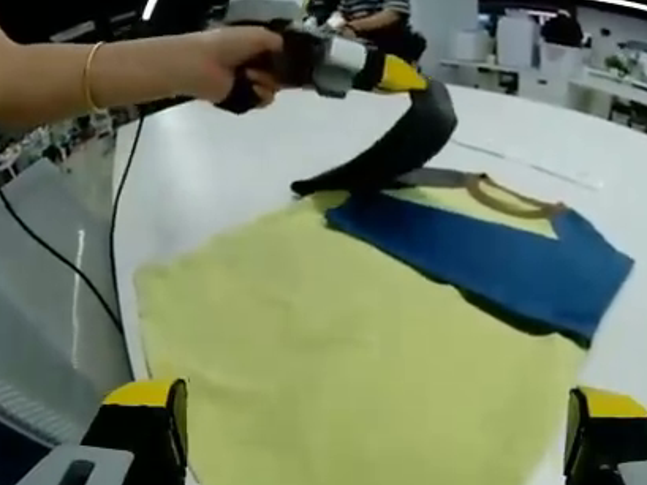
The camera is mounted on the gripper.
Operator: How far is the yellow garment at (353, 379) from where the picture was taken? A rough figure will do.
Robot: Roughly 20 cm.
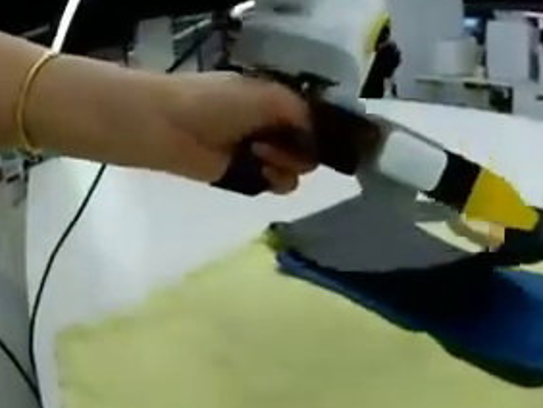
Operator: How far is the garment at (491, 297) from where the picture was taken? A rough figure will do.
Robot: Roughly 26 cm.
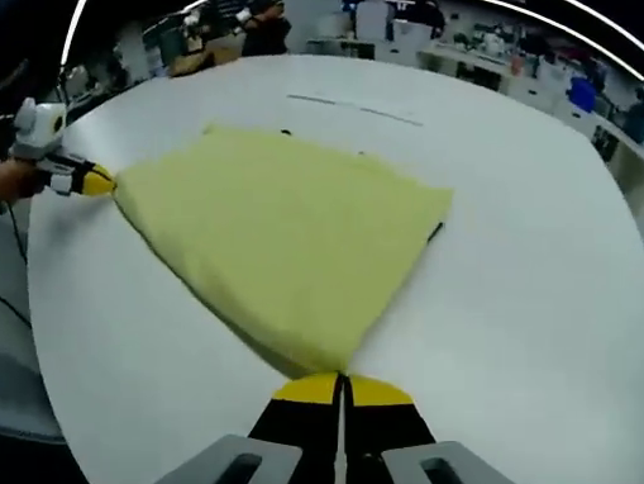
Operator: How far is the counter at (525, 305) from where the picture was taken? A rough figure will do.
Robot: Roughly 15 cm.
